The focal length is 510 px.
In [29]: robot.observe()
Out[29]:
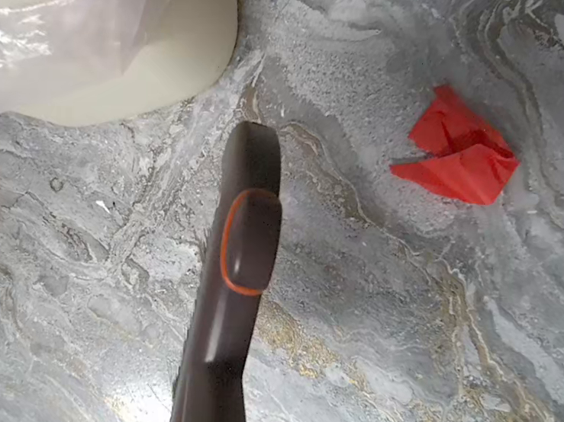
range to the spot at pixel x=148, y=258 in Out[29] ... 385 millimeters
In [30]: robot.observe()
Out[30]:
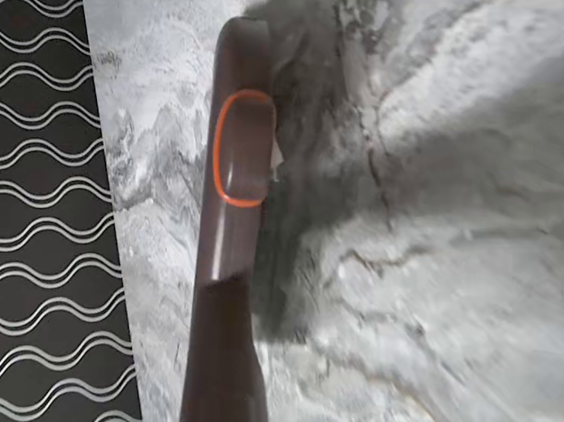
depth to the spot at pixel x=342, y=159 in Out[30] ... 199 millimeters
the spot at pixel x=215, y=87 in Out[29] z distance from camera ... 383 millimeters
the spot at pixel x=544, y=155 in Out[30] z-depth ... 136 millimeters
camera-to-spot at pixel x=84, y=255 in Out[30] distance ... 541 millimeters
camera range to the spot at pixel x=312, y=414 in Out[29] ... 338 millimeters
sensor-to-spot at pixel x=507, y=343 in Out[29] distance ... 312 millimeters
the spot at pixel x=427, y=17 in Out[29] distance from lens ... 346 millimeters
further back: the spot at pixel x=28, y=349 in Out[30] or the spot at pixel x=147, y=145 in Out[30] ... the spot at pixel x=28, y=349 in Out[30]
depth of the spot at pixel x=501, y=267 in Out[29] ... 318 millimeters
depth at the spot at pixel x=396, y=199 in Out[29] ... 339 millimeters
